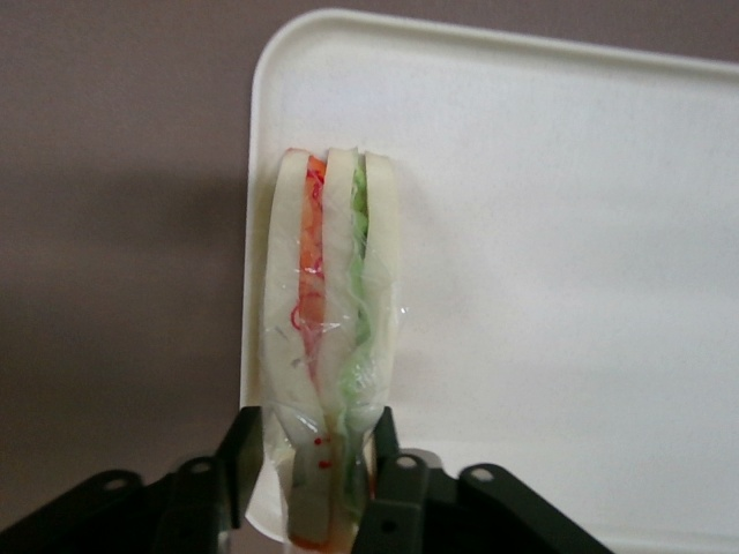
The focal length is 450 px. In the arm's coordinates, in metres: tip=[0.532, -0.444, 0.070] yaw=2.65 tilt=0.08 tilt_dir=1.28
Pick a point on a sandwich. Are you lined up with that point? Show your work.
Sandwich: at (329, 300)
Where the gripper would land: (339, 426)
Gap right in the picture ≈ -0.001 m
Gap up in the picture ≈ 0.051 m
Picture right, in the arm's axes = (cos(yaw), sin(yaw)) = (cos(2.65), sin(2.65)) = (-0.882, 0.472)
Picture up, in the arm's axes = (-sin(yaw), cos(yaw)) = (-0.472, -0.882)
Move = gap right × picture right + gap up × picture up = -0.001 × (-0.882, 0.472) + 0.051 × (-0.472, -0.882) = (-0.023, -0.045) m
Goal = tip + move = (0.532, -0.444) + (-0.023, -0.045) = (0.509, -0.489) m
Length of the move = √((-0.023)² + (-0.045)²) = 0.051 m
Lined up (within 0.02 m)? 0.051 ≥ 0.02, so no
